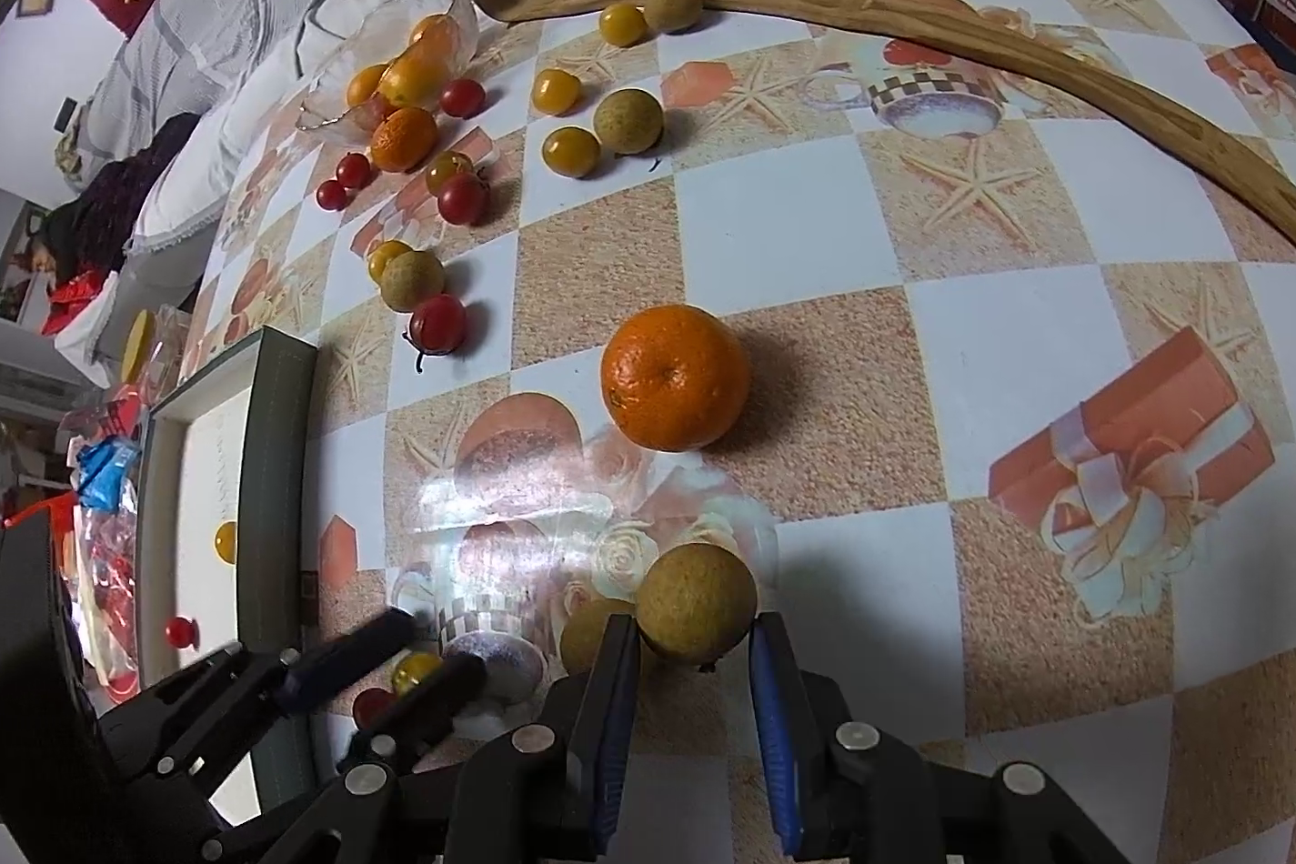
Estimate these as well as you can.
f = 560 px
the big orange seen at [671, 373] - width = 4 centimeters
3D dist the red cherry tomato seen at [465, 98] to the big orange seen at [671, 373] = 22 centimeters
